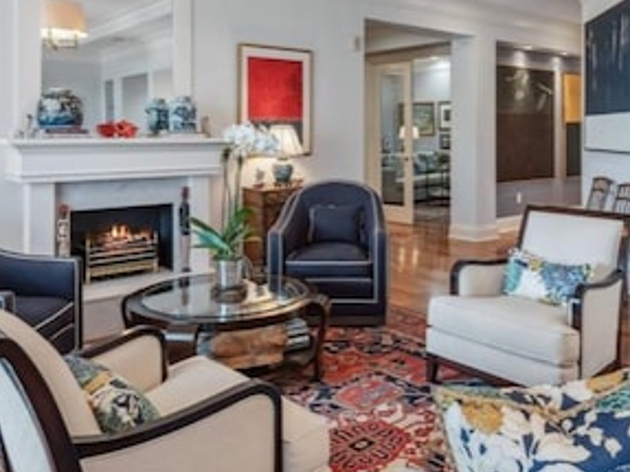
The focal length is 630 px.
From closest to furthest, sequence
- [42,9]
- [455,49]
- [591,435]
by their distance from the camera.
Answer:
[591,435], [42,9], [455,49]

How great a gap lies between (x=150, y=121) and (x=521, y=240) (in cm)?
282

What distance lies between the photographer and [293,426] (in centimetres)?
195

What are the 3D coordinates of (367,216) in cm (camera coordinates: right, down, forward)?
(38, -16, 434)

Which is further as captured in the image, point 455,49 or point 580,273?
point 455,49

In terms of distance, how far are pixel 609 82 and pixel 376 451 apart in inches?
152

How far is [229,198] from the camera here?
5.11m

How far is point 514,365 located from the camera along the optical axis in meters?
2.81

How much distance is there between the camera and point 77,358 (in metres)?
1.98

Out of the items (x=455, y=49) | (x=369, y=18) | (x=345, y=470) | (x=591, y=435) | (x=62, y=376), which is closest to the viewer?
(x=591, y=435)

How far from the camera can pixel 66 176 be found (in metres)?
4.24

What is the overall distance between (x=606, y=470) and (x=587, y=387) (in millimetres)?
222

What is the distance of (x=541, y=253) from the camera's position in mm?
3329

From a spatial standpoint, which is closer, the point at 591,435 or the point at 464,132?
the point at 591,435

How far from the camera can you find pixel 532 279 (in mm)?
3067

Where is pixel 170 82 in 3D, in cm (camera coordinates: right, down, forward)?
(-108, -119, 478)

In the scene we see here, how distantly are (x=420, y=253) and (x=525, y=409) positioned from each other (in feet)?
17.9

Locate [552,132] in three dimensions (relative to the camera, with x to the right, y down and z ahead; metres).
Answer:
(3.41, -1.49, 8.61)

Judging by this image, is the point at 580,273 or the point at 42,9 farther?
the point at 42,9

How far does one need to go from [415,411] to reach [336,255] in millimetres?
1392

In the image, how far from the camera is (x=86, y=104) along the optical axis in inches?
173

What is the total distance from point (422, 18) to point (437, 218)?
3196mm

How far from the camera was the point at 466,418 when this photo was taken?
46.3 inches
